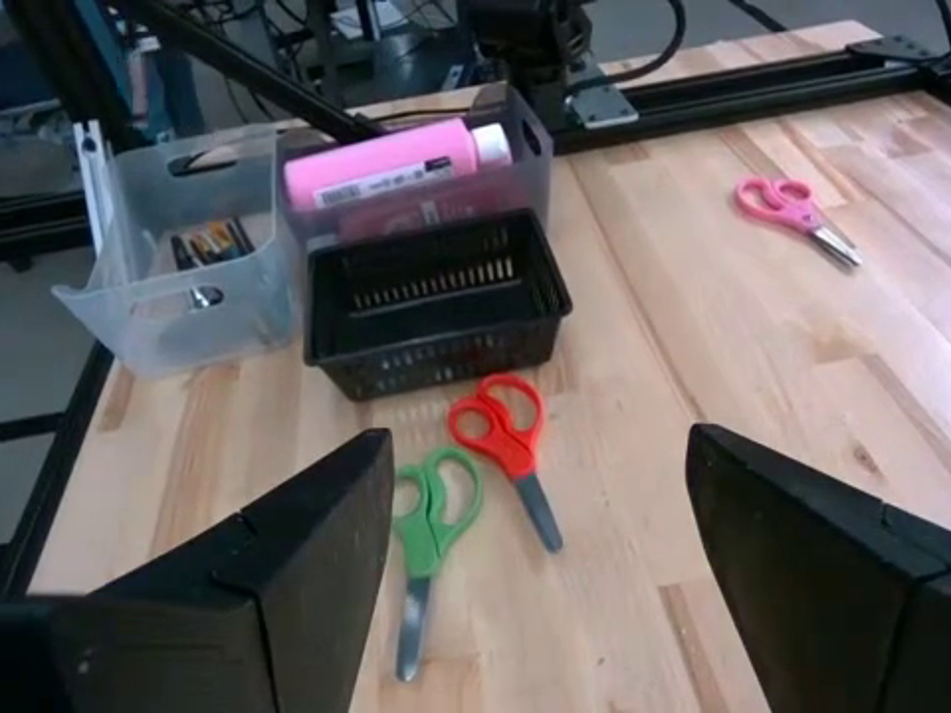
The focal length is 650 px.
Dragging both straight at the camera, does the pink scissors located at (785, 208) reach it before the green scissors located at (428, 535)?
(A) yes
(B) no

(B) no

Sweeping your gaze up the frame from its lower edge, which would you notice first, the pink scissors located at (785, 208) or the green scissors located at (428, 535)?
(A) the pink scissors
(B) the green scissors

(B) the green scissors

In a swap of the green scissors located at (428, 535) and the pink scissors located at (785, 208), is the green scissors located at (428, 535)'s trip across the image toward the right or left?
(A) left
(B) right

(B) right

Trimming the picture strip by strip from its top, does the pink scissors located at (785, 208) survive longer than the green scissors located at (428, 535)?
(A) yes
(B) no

(B) no

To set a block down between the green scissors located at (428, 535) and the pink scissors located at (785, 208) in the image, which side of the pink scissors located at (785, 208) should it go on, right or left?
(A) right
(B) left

(B) left

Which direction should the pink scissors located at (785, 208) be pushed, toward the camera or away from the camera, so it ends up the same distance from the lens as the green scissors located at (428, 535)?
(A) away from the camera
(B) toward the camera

(B) toward the camera

